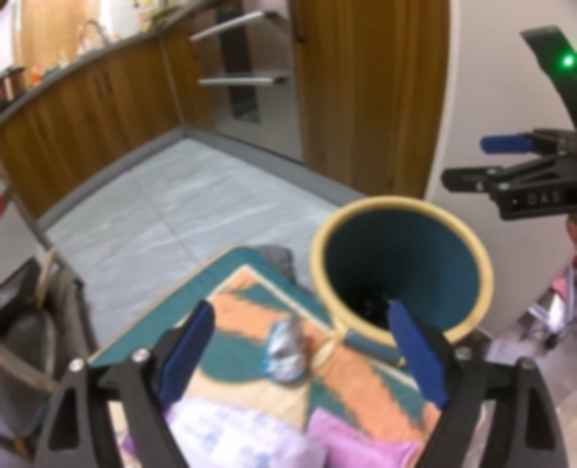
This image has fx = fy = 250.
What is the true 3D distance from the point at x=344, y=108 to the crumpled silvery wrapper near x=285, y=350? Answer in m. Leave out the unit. 0.540
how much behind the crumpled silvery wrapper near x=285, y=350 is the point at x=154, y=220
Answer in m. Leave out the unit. 0.643
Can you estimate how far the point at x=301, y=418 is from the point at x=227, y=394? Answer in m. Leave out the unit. 0.084
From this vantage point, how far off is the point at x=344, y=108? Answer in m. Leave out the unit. 0.542
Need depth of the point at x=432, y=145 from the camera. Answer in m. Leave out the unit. 0.430
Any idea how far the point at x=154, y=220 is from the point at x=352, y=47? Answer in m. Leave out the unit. 0.858
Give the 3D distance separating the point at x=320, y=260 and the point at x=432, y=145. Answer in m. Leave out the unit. 0.352
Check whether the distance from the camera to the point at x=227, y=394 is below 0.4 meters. yes
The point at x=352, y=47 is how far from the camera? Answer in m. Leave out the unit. 0.418
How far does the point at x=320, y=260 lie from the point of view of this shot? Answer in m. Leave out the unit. 0.310
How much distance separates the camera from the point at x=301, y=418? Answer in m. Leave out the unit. 0.203
